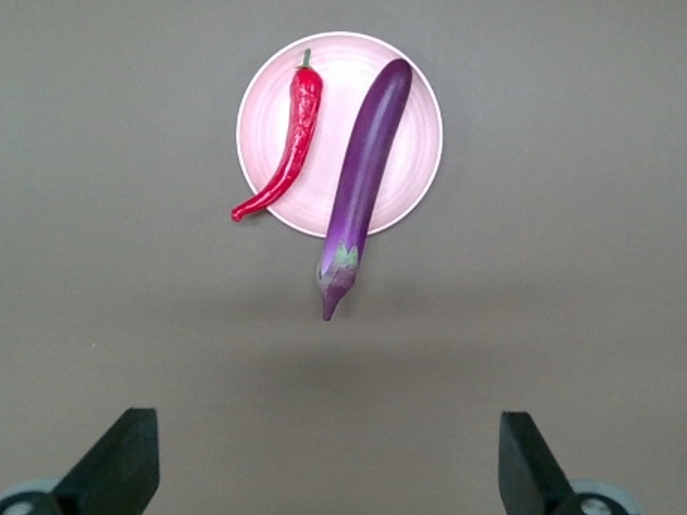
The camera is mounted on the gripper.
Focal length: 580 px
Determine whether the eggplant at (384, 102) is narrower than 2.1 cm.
No
